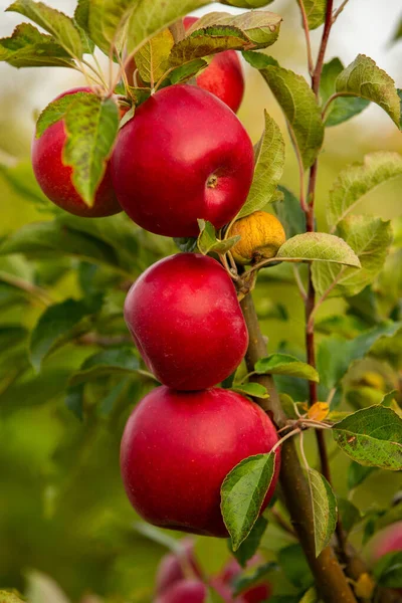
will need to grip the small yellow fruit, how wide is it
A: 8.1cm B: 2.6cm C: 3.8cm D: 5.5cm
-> B
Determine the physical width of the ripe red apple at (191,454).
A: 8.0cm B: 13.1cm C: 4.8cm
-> A
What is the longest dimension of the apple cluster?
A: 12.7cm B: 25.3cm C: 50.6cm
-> B
